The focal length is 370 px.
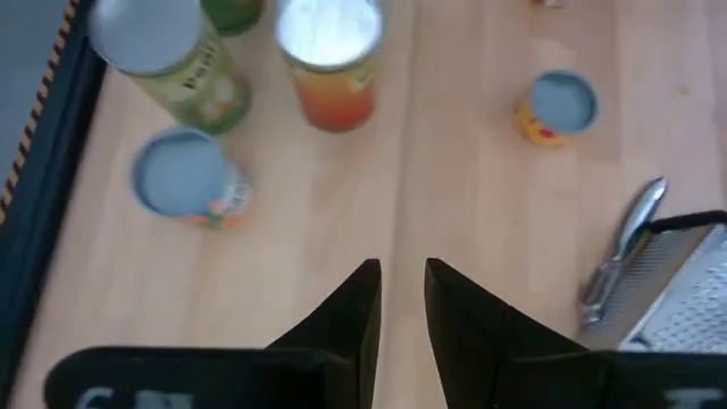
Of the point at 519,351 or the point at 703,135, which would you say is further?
the point at 703,135

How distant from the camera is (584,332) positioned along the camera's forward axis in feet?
1.02

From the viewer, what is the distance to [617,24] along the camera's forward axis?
38.8 cm

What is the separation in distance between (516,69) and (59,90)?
447 mm

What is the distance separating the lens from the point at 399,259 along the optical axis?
333mm

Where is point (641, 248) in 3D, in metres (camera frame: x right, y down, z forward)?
(0.246, 0.036, 0.326)

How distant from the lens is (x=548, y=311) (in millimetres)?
324

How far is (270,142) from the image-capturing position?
309 millimetres

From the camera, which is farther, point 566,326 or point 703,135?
point 703,135

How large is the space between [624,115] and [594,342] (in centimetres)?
22.8

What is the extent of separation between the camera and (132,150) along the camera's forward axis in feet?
1.15

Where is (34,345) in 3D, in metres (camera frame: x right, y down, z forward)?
(-0.283, 0.117, 0.310)

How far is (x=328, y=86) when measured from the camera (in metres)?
0.24

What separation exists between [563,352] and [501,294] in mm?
290

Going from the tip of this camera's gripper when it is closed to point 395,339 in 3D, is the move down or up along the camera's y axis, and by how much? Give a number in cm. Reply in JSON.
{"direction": "down", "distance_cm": 9.4}

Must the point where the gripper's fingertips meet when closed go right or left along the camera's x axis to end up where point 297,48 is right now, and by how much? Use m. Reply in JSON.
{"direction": "left", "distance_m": 0.052}

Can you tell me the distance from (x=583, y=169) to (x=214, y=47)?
337 millimetres

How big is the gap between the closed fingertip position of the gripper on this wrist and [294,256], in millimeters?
193

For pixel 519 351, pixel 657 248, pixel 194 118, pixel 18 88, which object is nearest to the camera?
pixel 519 351

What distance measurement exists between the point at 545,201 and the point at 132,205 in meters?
0.39

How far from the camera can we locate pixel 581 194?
1.142ft

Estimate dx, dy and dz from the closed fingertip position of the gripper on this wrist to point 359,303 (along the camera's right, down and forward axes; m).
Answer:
(-0.012, 0.000, -0.035)

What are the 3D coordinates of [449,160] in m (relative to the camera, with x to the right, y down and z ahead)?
(0.079, -0.045, 0.353)

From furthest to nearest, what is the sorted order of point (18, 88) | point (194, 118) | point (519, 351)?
point (18, 88) → point (194, 118) → point (519, 351)

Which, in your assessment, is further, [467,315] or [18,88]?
[18,88]

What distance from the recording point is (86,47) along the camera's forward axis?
360 mm

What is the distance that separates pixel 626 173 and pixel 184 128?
390mm
